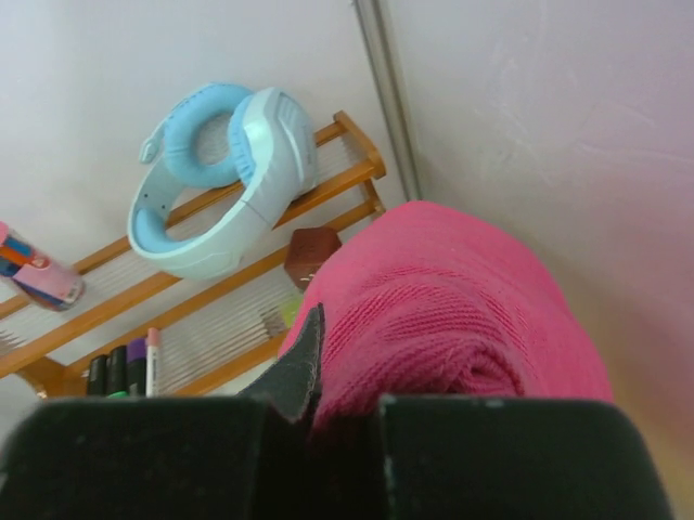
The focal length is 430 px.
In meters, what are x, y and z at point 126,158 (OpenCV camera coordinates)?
(-0.254, -0.119, 0.489)

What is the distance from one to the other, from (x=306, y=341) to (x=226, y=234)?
0.254 m

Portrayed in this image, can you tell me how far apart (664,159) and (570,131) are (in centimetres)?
7.2

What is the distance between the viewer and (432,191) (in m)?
0.636

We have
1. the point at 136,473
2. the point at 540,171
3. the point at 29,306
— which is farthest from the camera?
the point at 29,306

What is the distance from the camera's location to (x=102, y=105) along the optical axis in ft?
1.455

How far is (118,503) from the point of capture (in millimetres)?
30

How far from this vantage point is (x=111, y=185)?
0.502 meters

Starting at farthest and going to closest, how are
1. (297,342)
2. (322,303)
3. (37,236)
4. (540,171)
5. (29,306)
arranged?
(37,236)
(29,306)
(540,171)
(322,303)
(297,342)

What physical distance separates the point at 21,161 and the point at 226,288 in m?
0.269

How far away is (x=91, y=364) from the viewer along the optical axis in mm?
549

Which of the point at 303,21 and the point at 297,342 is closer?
the point at 297,342

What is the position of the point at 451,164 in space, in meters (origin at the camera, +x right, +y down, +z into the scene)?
(0.131, -0.119, 0.522)

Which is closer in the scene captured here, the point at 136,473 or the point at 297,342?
the point at 136,473

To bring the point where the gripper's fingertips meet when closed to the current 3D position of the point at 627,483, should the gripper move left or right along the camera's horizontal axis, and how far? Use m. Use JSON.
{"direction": "right", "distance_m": 0.022}

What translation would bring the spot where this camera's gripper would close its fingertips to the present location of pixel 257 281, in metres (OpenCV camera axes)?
(-0.126, 0.009, 0.470)

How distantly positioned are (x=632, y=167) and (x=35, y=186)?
0.567 m

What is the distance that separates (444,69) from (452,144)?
0.094 m

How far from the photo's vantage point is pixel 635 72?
0.758 ft

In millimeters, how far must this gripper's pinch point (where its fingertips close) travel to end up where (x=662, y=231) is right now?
239

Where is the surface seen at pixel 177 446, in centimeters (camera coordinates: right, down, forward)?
(-1.3, 1.4, 3.2)

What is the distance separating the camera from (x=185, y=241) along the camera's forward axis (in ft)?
1.189

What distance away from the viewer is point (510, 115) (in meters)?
0.358

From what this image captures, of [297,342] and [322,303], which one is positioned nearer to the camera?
[297,342]

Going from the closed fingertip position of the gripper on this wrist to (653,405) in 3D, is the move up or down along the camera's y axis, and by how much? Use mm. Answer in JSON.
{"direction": "down", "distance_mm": 107}

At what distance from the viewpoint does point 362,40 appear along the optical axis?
50.6 centimetres
